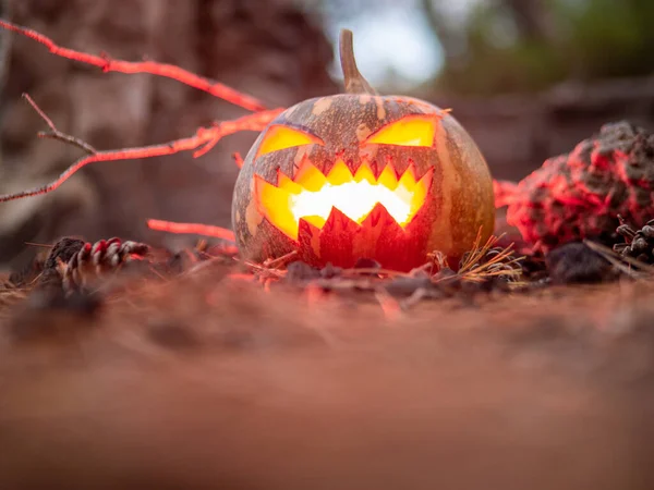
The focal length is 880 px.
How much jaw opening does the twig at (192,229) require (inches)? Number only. 0.3
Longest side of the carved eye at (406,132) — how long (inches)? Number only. 2.0
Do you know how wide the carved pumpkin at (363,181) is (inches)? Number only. 7.1
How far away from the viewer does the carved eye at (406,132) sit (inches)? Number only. 25.5
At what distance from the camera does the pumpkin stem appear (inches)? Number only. 27.8
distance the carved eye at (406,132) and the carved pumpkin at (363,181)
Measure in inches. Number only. 2.1
